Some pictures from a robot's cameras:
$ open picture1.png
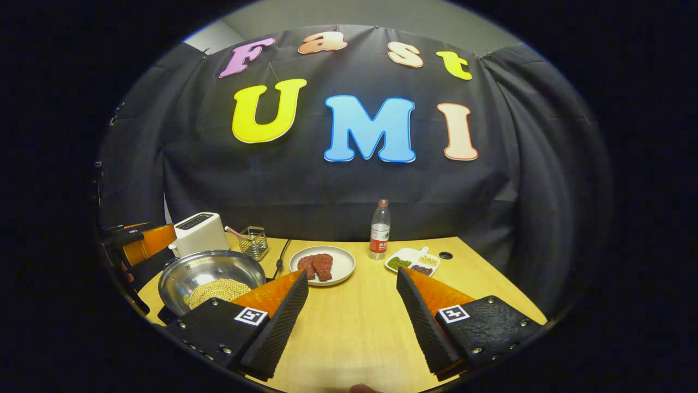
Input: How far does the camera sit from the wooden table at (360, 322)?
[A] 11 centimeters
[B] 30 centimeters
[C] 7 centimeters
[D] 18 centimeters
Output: B
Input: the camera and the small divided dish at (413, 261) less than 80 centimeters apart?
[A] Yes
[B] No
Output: A
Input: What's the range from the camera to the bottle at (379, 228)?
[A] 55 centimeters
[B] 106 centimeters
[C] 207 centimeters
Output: A
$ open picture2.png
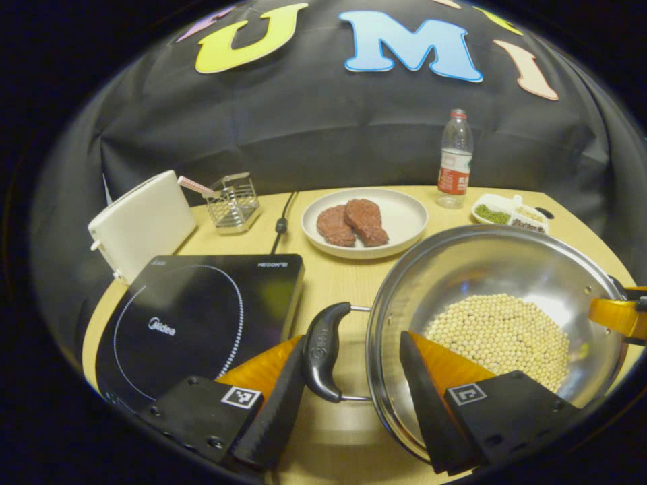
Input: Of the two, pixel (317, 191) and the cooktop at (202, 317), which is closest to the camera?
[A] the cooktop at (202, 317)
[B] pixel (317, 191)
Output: A
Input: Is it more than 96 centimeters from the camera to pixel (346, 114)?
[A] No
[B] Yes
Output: A
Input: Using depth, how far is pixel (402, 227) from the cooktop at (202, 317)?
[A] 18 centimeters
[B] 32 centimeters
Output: B
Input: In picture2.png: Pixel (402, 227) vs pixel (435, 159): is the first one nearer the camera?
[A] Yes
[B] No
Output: A
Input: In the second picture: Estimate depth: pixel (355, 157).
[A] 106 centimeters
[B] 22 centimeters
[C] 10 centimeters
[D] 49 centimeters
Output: D
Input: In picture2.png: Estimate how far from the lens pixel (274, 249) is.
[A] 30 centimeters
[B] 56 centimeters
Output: A
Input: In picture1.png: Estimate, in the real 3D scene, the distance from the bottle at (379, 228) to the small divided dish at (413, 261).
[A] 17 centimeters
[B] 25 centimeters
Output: A
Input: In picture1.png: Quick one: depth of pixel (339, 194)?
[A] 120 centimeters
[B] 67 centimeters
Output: B
